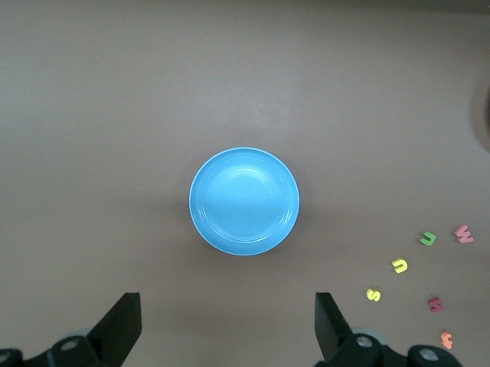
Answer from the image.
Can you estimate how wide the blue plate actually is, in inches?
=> 7.7
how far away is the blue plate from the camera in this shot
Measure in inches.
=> 21.6
